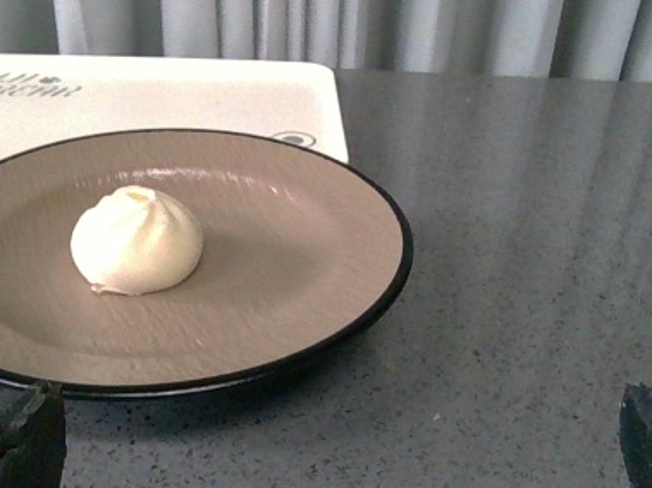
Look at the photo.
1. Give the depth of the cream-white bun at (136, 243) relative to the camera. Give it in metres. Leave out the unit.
0.282
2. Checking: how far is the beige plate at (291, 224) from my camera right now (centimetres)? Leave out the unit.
34.7
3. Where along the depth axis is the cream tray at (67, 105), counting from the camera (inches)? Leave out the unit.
22.4
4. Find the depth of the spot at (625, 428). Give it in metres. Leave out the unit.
0.104
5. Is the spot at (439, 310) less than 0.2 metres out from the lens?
no
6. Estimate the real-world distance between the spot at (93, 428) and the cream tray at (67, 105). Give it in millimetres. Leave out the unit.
389
